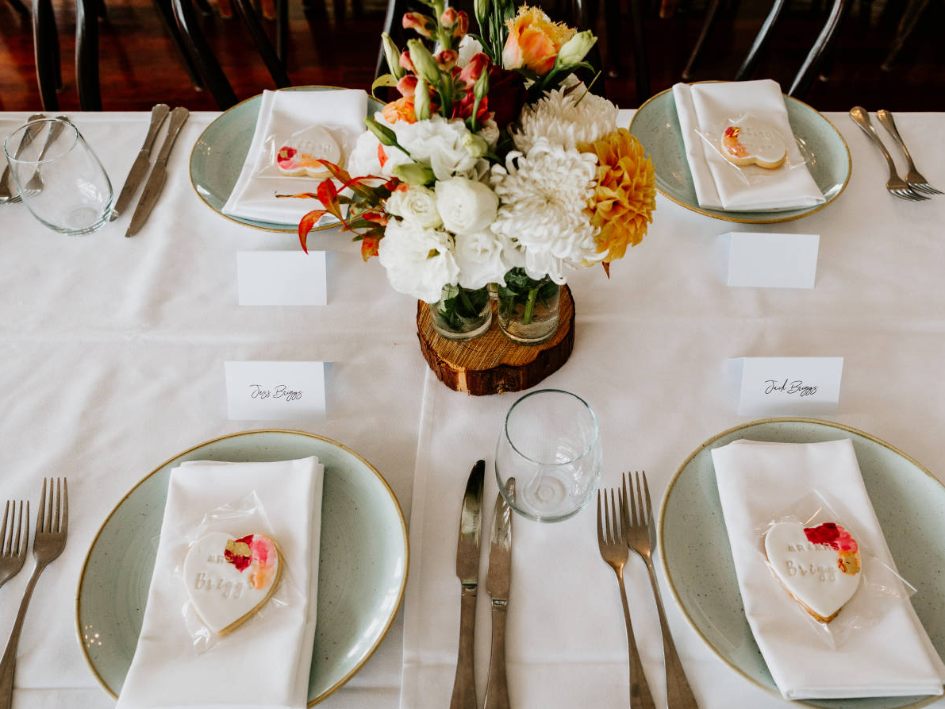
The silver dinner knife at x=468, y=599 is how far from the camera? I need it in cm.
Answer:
72cm.
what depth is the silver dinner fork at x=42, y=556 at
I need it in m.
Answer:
I'd estimate 0.75m.
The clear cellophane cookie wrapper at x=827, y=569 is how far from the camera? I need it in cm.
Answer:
It's about 70cm away.
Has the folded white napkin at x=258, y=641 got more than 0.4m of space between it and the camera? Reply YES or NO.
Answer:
YES
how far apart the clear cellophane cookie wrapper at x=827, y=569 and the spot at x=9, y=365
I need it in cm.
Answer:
I get 77cm.
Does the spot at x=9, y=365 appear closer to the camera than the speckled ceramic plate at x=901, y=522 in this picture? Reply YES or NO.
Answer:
NO
